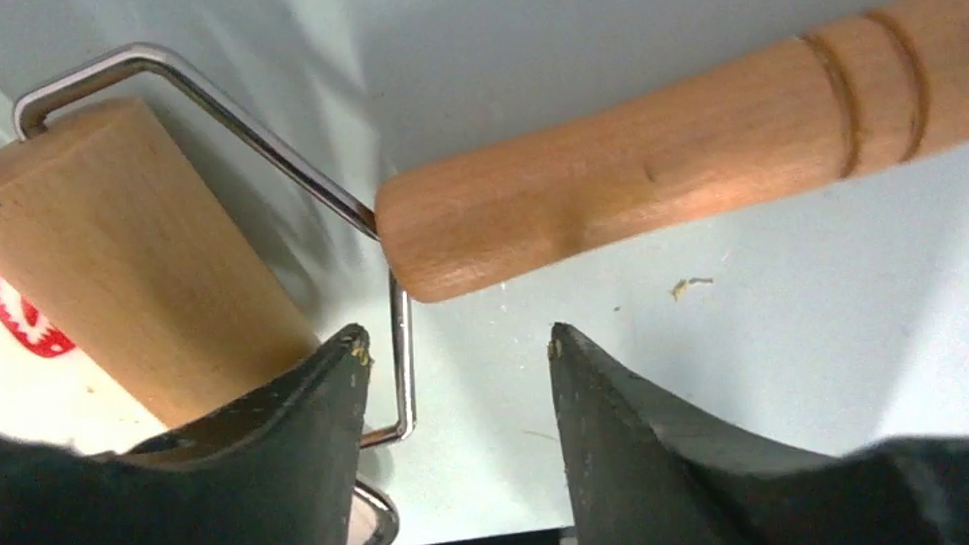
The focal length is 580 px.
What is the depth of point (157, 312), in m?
0.11
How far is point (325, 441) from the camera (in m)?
0.10
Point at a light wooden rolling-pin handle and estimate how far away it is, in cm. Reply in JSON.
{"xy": [896, 83], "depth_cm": 9.4}
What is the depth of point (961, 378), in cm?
18.7
